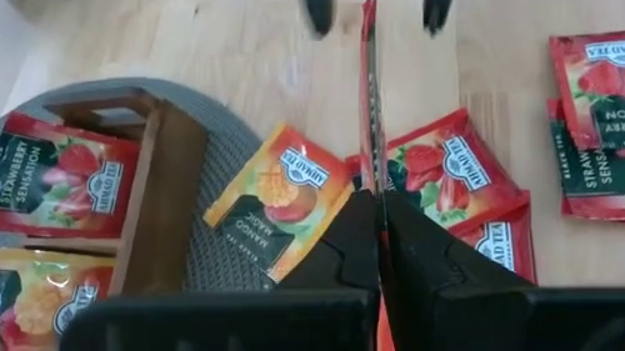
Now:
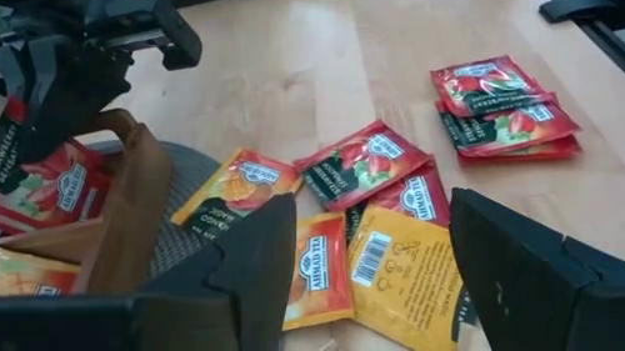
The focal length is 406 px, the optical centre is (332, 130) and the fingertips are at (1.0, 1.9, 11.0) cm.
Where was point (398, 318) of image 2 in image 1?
out of view
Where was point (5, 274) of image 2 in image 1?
[40, 279]
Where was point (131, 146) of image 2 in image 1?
[153, 133]
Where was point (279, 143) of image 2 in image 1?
[331, 120]
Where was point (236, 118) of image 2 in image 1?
[281, 69]
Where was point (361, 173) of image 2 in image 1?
[430, 203]
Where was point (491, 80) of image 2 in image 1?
out of view
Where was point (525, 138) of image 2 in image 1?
out of view
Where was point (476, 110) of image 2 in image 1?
[609, 138]
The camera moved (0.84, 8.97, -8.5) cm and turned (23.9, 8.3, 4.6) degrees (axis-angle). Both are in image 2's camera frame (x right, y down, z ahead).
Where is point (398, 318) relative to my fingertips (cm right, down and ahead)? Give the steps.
In image 1: out of view, so can't triangulate
Estimated depth ≈ 20.4 cm
Right of the camera = (x − centre x) × depth ÷ focal length = (398 − 332) × 20.4 ÷ 406 = 3.3 cm
Down from the camera = (y − centre y) × depth ÷ focal length = (318 − 130) × 20.4 ÷ 406 = 9.4 cm
From the fingertips = (right, down, depth) − fingertips = (3.3, 9.4, 20.4) − (1.0, 1.9, 11.0) = (2.3, 7.5, 9.4) cm
Between the fingers? no
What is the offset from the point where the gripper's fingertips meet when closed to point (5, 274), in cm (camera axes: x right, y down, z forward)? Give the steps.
In image 1: (40, 279)
Lens distortion: small
Without the rotation = (40, 279) rotated by (-23.9, -8.3, -4.6) degrees = (-167, 619)
Parallax in y = 619 − 274 = 345 px
Pixels from centre = 619 − 130 = 489 px
Depth = (focal length × move down − pixels from centre × move ahead) ÷ parallax = (406 × 8.97 − 489 × (-8.5)) ÷ 345 = (3641.82 − (-4156.5)) ÷ 345 = 7798.32 ÷ 345 = 22.6 cm
Right of the camera ≈ -18.4 cm
Down from the camera ≈ 8.1 cm
From the fingertips = (right, down, depth) − fingertips = (-18.4, 8.1, 22.6) − (1.0, 1.9, 11.0) = (-19.4, 6.2, 11.6) cm
Between the fingers? no
